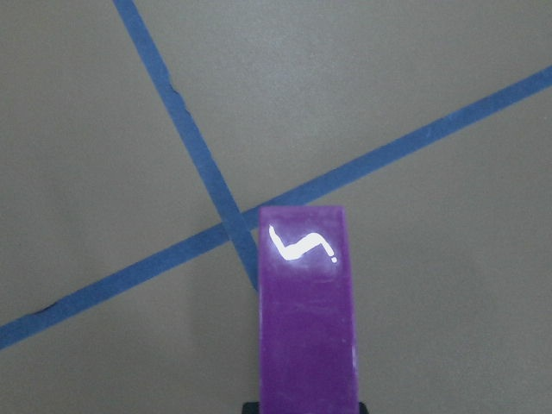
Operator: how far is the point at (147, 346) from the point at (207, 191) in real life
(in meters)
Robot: That's roughly 0.075 meters.
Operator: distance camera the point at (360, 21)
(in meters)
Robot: Looks like 0.215 meters.
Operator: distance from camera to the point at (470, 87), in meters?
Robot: It's 0.208 meters away.
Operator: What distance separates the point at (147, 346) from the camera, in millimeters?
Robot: 177 millimeters or so.
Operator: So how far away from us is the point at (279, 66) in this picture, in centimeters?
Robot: The point at (279, 66) sits about 20.9 centimeters away.
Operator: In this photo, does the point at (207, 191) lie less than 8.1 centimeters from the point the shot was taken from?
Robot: no
